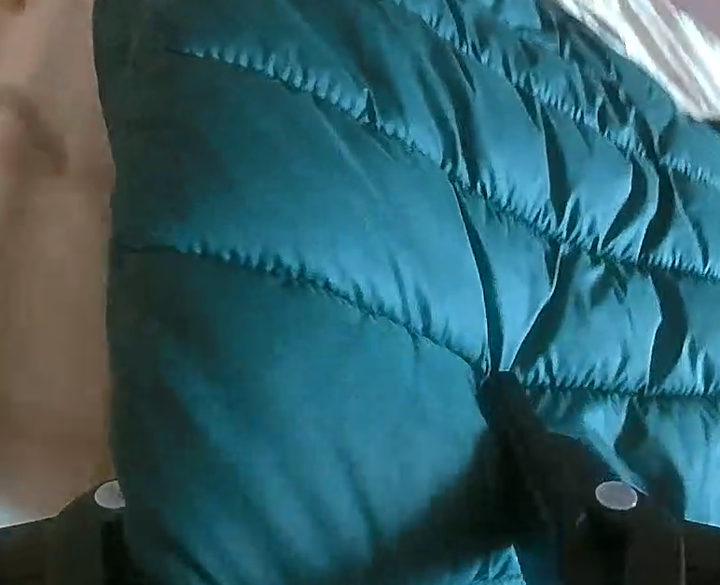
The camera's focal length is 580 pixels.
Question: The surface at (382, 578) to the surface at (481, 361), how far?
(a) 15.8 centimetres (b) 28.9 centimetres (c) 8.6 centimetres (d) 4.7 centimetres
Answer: d

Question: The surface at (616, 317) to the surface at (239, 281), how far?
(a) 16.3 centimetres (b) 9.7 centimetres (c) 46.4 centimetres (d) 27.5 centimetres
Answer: b

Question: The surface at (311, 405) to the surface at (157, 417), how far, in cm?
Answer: 2.4 centimetres

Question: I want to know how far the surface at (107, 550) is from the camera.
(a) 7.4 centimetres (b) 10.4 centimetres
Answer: a

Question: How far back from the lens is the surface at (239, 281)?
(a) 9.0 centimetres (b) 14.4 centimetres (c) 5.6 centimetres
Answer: a

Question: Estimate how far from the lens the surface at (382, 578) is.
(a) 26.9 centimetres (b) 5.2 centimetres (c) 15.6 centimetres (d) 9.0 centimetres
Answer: d

